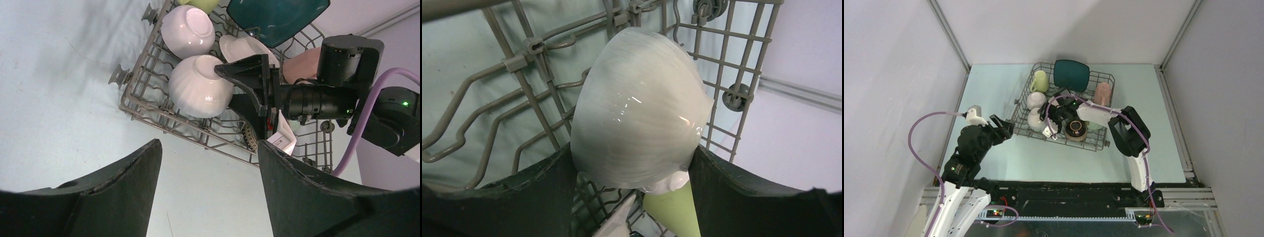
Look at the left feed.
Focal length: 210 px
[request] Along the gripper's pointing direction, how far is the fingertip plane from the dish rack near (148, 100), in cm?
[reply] ~17.8 centimeters
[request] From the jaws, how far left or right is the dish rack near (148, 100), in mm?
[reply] Left: 105 millimeters
